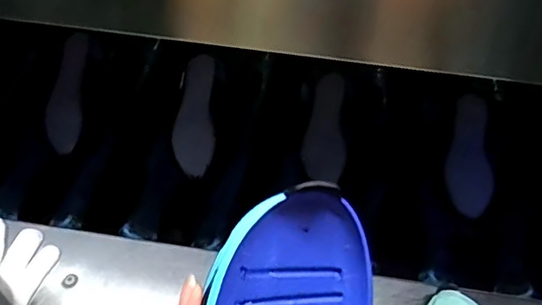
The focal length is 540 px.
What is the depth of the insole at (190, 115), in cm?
77.3
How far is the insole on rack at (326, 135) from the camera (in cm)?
77.6
